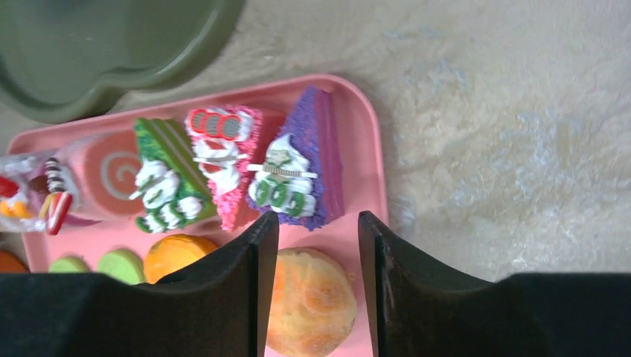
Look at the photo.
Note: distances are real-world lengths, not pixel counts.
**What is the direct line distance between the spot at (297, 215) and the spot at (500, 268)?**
11.2 cm

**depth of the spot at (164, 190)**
18.5 cm

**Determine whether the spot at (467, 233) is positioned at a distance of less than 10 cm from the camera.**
No

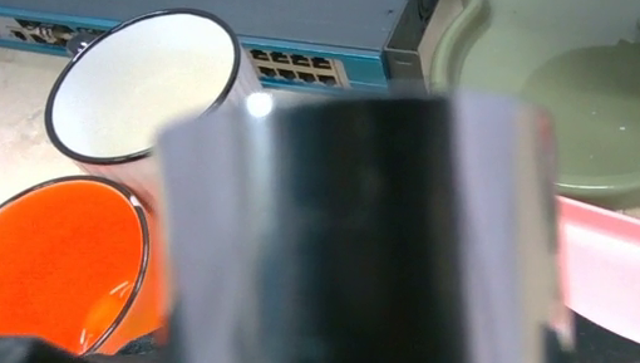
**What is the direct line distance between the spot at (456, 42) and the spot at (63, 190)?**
21.9 cm

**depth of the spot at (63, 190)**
23.7 cm

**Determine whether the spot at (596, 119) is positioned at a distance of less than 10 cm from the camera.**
No

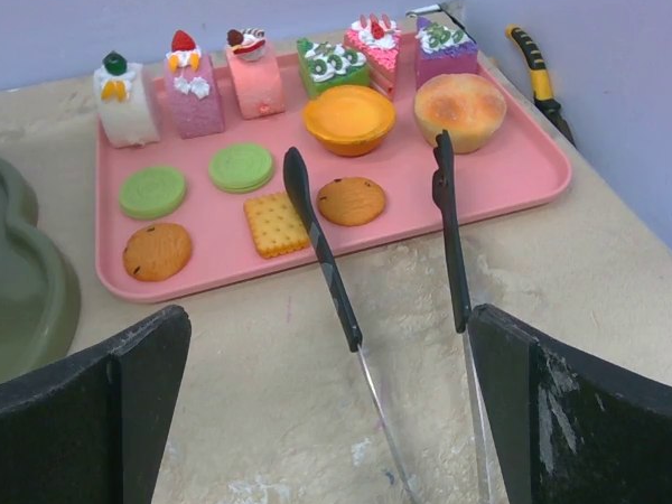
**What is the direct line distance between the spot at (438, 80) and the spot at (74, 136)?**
28.0 cm

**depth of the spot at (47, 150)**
36.7 cm

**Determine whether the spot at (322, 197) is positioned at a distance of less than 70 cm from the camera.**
Yes

